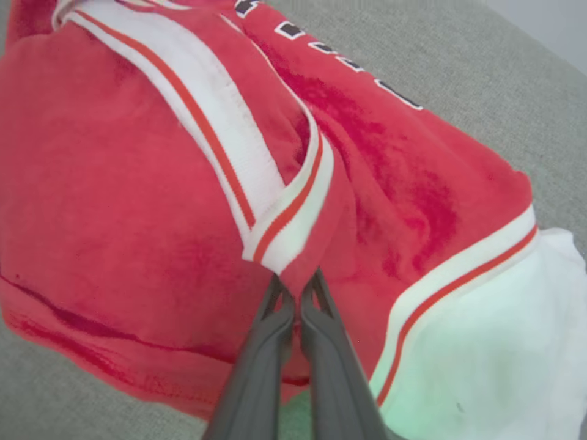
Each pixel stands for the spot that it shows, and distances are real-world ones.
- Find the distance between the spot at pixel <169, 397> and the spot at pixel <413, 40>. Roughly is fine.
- Around 24 centimeters
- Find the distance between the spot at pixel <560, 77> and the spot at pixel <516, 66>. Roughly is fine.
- Around 4 centimeters
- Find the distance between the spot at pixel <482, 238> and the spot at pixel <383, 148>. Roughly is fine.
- Around 5 centimeters
